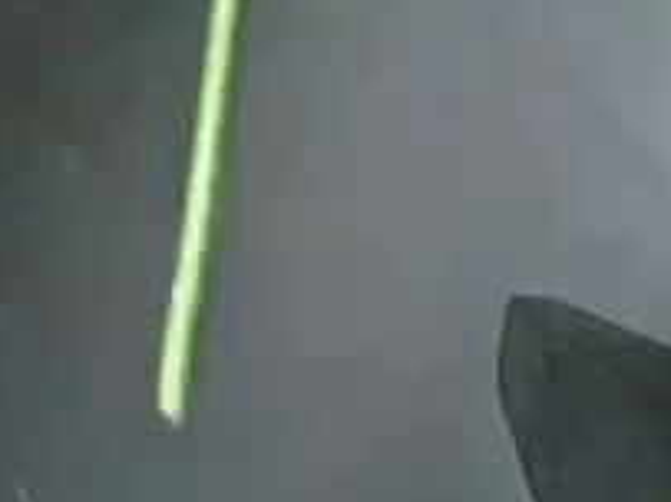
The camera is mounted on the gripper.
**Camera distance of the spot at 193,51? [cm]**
26.5 cm.

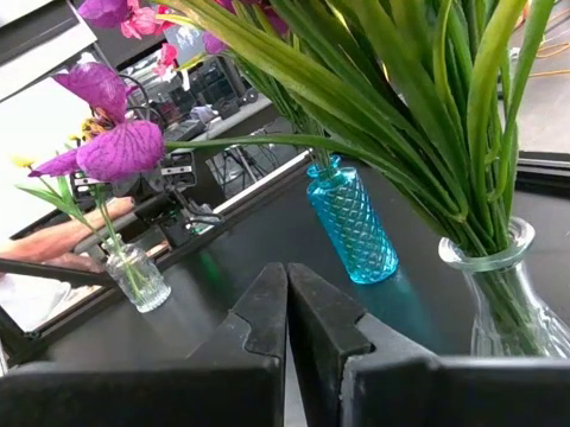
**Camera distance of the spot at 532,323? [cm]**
15.0 cm.

